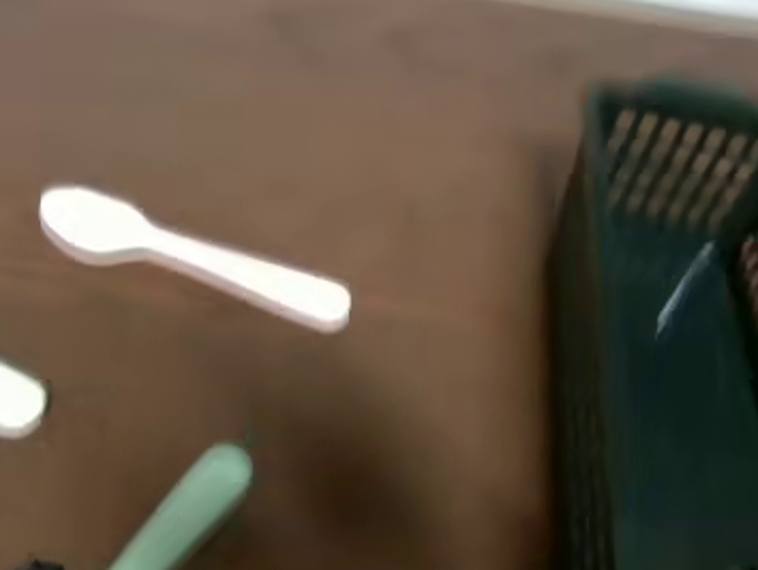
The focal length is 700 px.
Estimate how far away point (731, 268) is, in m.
0.394
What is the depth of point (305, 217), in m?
0.377
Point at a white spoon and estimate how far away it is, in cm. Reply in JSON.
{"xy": [99, 228], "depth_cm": 35.0}
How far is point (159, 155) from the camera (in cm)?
38.8
